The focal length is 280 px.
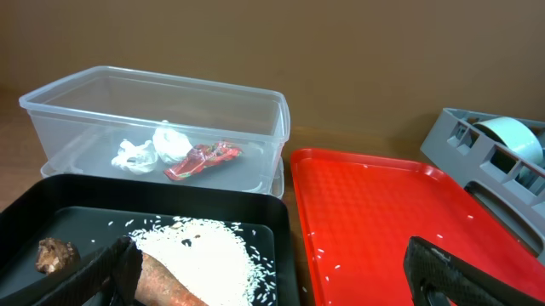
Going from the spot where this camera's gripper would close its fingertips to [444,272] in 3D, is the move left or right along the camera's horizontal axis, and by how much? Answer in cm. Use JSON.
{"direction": "right", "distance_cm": 4.7}

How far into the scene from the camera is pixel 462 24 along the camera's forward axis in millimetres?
529

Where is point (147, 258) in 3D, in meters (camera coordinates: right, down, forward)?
(-0.112, 0.094, 0.245)

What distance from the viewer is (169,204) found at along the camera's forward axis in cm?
32.7

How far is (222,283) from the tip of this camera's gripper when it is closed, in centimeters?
19.4

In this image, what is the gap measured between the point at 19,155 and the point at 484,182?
0.708m

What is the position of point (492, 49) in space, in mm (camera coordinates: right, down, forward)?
(446, -212, 555)

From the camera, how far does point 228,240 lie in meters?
0.308

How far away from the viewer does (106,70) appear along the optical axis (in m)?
0.447

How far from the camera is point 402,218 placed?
39.4 centimetres

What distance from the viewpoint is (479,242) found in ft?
1.223

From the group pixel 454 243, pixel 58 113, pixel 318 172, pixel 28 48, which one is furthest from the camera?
pixel 28 48

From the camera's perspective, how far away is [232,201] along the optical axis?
33.0 cm

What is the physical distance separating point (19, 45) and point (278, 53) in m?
0.500

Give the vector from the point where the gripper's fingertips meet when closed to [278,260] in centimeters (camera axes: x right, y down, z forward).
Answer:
(0.6, 7.9, 19.7)

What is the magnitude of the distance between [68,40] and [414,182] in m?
0.696

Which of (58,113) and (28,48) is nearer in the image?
(58,113)

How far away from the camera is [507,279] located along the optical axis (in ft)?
1.066

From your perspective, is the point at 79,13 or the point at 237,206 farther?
the point at 79,13

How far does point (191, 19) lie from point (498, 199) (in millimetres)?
604

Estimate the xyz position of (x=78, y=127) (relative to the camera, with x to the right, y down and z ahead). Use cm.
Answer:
(-22.6, -3.0, 31.8)

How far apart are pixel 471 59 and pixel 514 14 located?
9.7 centimetres

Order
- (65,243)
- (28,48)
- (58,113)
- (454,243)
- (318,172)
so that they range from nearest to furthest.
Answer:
(65,243), (58,113), (454,243), (318,172), (28,48)

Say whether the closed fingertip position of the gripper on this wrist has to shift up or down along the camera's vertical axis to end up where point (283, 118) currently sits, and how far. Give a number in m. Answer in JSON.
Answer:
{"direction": "up", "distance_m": 0.083}

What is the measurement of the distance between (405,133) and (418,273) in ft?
2.044

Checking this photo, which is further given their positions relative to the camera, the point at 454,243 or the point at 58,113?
the point at 454,243

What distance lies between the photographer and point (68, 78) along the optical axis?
39.8 cm
